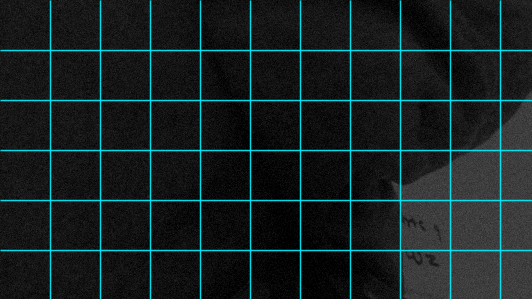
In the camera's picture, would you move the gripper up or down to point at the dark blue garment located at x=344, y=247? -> Up
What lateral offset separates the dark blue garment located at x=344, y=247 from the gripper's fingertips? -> 8 mm to the right
